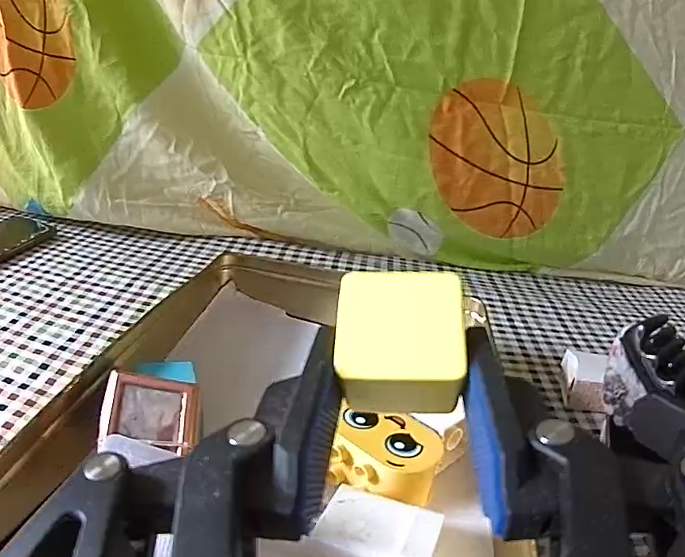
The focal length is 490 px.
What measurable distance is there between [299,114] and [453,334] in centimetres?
37.4

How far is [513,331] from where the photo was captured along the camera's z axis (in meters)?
0.400

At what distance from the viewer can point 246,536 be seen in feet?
0.211

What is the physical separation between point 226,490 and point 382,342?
1.97 inches

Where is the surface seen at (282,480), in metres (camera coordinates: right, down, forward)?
(-0.011, 0.034, 0.076)

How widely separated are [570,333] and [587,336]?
0.016 meters

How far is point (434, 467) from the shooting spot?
0.201 meters

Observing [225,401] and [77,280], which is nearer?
[225,401]

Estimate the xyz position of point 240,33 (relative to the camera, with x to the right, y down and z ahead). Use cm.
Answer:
(-10.0, -22.1, 39.7)

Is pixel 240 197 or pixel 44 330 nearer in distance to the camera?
pixel 44 330

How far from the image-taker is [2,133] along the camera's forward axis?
1.377 feet

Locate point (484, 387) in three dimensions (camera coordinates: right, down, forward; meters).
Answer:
(0.028, 0.022, 0.092)

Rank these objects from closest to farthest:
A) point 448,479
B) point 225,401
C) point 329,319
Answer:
point 448,479, point 225,401, point 329,319

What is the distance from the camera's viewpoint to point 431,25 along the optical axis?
39.2 cm

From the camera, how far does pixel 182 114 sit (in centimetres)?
44.2

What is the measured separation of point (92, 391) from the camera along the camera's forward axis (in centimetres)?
19.9

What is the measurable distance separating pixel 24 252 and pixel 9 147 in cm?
13.1

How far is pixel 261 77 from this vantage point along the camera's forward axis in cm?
41.8

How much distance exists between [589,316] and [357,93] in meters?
0.316

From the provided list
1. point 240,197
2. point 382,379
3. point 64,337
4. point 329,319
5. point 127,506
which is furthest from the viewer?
point 240,197

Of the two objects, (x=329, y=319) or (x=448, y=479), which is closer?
(x=448, y=479)

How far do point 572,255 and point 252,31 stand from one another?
1.342 ft

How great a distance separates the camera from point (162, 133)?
1.464ft
